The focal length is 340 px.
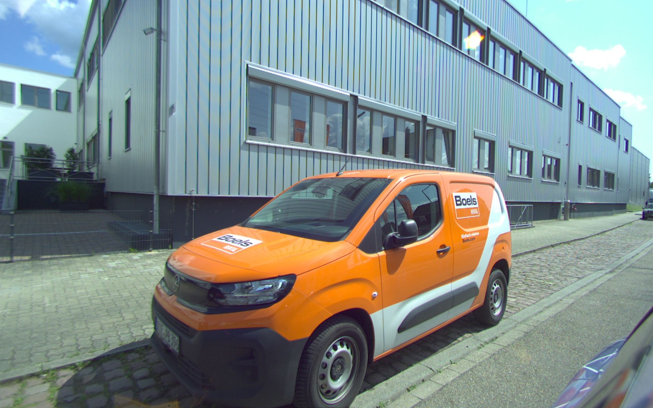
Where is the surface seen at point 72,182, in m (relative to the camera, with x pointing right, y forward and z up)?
(-11.10, 14.69, 0.93)

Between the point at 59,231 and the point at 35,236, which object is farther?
the point at 59,231

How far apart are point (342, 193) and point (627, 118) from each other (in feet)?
170

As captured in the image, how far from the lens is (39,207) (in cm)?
1405

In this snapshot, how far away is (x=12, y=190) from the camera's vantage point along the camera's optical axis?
12820mm

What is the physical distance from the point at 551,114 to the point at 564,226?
7.84m

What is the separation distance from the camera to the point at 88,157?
21.6 metres

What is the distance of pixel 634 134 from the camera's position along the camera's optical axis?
1717 inches

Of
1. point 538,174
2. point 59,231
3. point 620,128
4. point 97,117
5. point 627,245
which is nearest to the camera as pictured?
point 59,231

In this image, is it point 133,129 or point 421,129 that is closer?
point 133,129

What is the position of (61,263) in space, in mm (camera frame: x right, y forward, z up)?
(-4581, 5816, -990)

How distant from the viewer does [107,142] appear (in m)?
13.8

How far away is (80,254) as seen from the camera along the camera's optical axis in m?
6.51

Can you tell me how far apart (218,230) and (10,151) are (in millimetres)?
32128

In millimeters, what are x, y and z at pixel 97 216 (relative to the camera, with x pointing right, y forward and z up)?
(-8692, 12771, -456)

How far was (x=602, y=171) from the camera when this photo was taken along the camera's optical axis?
102 ft

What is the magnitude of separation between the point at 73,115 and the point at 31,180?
17.3 meters

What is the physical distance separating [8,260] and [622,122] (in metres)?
47.4

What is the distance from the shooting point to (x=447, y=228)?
333 centimetres

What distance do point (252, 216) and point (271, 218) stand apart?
0.19m

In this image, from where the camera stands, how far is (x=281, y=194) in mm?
3842

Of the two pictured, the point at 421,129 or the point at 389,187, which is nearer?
the point at 389,187

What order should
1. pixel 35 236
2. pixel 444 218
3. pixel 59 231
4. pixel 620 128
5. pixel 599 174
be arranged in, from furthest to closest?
pixel 620 128 > pixel 599 174 > pixel 59 231 > pixel 35 236 > pixel 444 218
